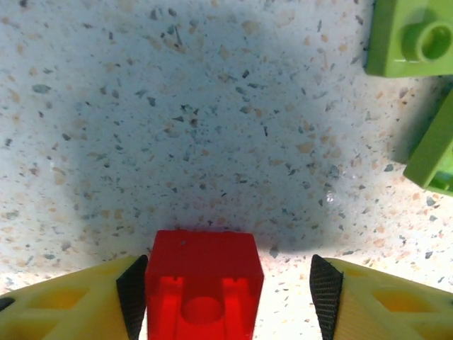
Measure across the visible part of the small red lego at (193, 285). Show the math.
Physical size: about 3.1 cm
Endpoints: (146, 285), (262, 285)
Apparent size = 262 - 146 = 116 px
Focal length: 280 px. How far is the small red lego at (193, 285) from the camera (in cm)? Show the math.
Depth = focal length * physical size / apparent size = 280 * 3.1 / 116 = 7.5 cm
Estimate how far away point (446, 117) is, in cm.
7.6
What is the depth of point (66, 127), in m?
0.078
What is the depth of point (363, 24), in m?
0.073
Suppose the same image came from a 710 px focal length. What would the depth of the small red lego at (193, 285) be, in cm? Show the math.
Depth = focal length * physical size / apparent size = 710 * 3.1 / 116 = 19.0 cm
